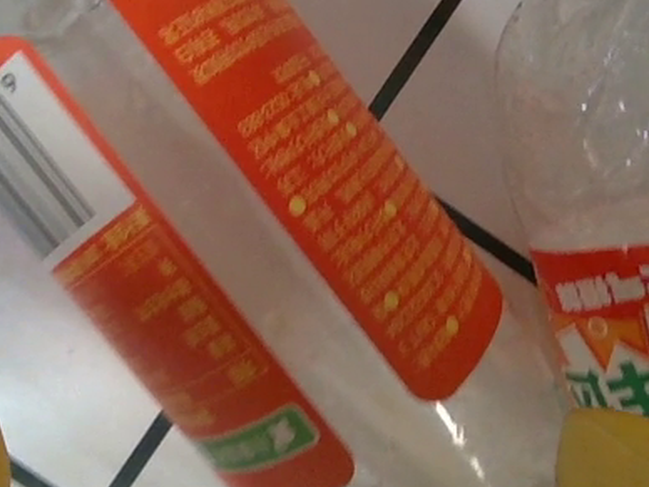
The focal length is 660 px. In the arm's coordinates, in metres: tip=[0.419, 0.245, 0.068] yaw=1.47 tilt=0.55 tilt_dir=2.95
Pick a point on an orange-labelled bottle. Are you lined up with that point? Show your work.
Orange-labelled bottle: pixel (235, 265)
Where the gripper would land: (281, 448)
Error right in the picture ~ -0.007 m
Error up in the picture ~ 0.025 m
Picture right, in the arm's axes = (cos(yaw), sin(yaw)) = (cos(1.47), sin(1.47)) = (0.101, 0.995)
Picture up, in the arm's axes = (-sin(yaw), cos(yaw)) = (-0.995, 0.101)
Move = error right * picture right + error up * picture up = -0.007 * (0.101, 0.995) + 0.025 * (-0.995, 0.101) = (-0.026, -0.004) m
Goal = tip + move = (0.419, 0.245) + (-0.026, -0.004) = (0.393, 0.241) m
Length of the move = sqrt((-0.026)**2 + (-0.004)**2) = 0.026 m
Lined up (within 0.02 m)? 0.026 >= 0.02, so no
